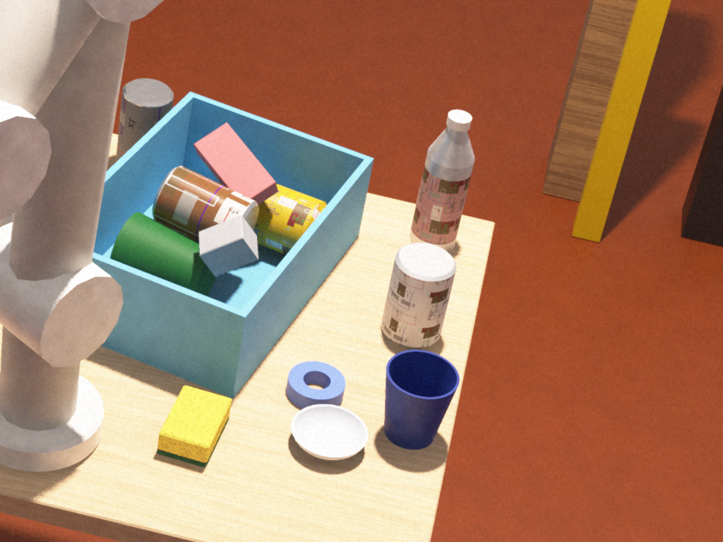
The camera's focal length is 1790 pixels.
(1) camera to the block at (228, 245) distance pls
In metres, please.
Solution: around 2.06 m
(2) camera to the bottle at (444, 185) distance pls
In metres, please.
Solution: around 2.26 m
(3) camera to the cup at (162, 254) distance pls
In metres, please.
Solution: around 2.10 m
(4) camera to the surface at (323, 408) distance pls
In metres, please.
Solution: around 2.02 m
(5) camera to the surface at (623, 248) distance pls
In metres, please.
Solution: around 3.78 m
(6) camera to the surface at (294, 295) distance pls
In metres, please.
Solution: around 2.13 m
(7) Which is nearest the camera out of the surface at (188, 242) and the surface at (547, 426)?
Solution: the surface at (188, 242)
